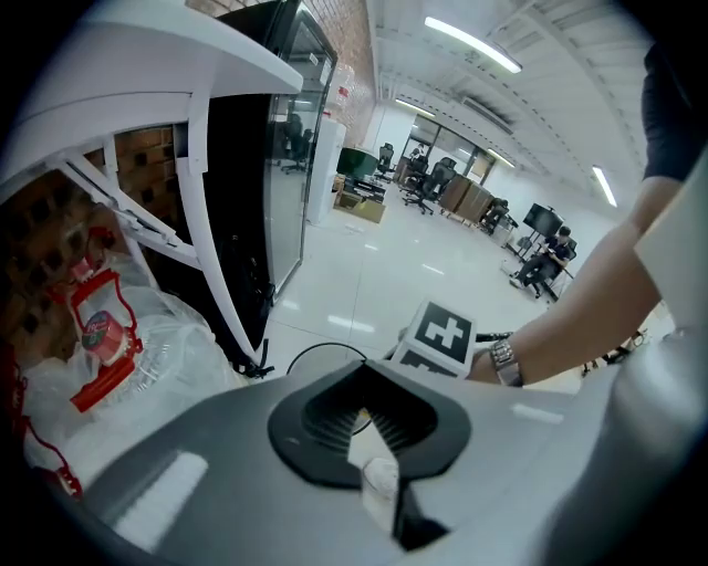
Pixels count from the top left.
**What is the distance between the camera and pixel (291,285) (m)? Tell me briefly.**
Pixel (291,285) has a depth from the camera of 0.9 m.

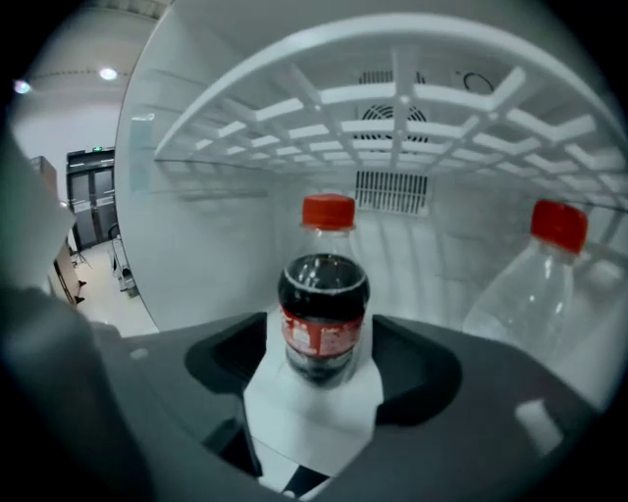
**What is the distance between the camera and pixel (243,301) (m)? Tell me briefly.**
Pixel (243,301) has a depth from the camera of 0.2 m.

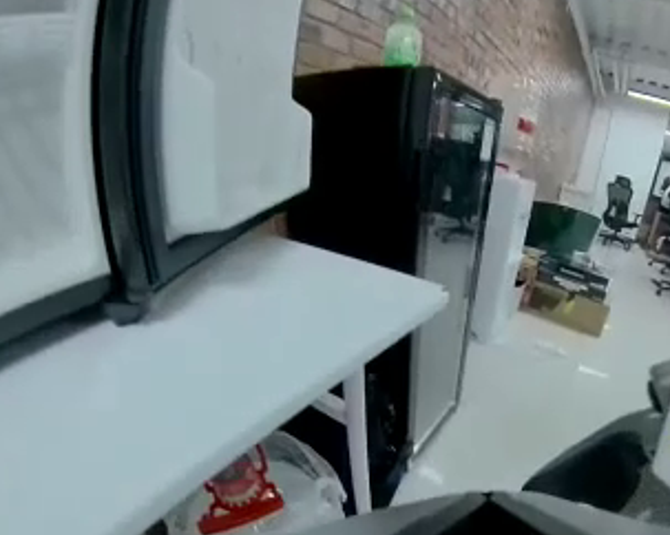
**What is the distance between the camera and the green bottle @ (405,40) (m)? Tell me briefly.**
The green bottle @ (405,40) has a depth from the camera of 0.8 m.

